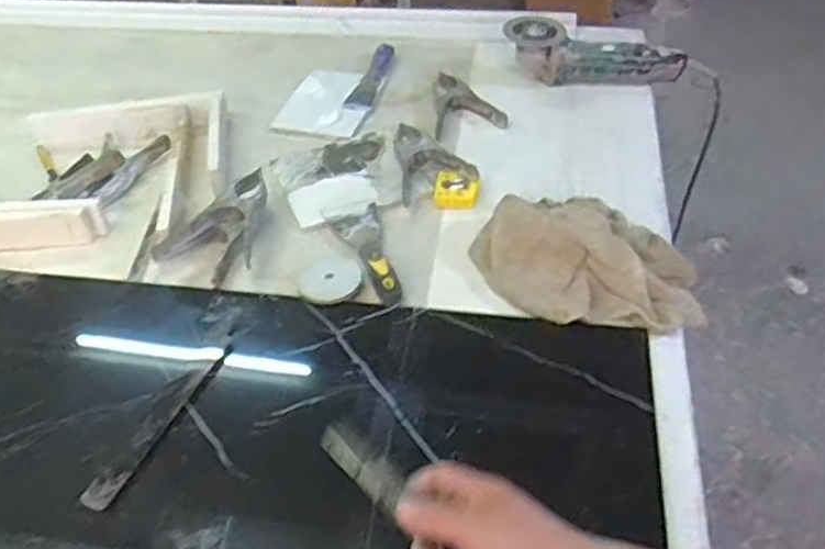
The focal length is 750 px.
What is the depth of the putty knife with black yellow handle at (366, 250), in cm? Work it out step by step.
Edges: (348, 213), (389, 307)
True span ≈ 12.9 cm
Apparent span = sqrt((389 - 348)^2 + (307 - 213)^2) = 103 px
Distance = focal length * true span / apparent span = 750 * 12.9 / 103 = 93.9 cm
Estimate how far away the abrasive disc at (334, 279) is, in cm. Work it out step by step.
Edges: (296, 281), (363, 281)
True span ≈ 8.2 cm
Apparent span = 363 - 296 = 67 px
Distance = focal length * true span / apparent span = 750 * 8.2 / 67 = 91.8 cm
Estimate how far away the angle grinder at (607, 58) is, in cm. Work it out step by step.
Edges: (502, 31), (680, 78)
True span ≈ 29.2 cm
Apparent span = sqrt((680 - 502)^2 + (78 - 31)^2) = 184 px
Distance = focal length * true span / apparent span = 750 * 29.2 / 184 = 119.0 cm
